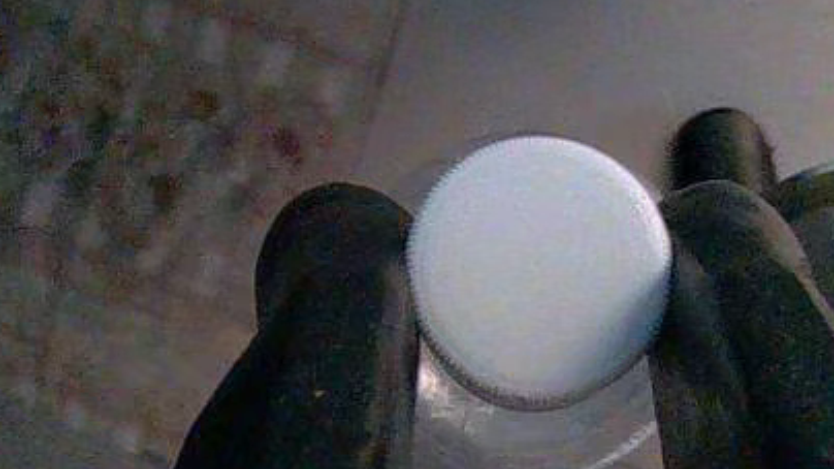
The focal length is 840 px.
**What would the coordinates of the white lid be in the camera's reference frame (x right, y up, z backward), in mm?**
(7, -7, -86)

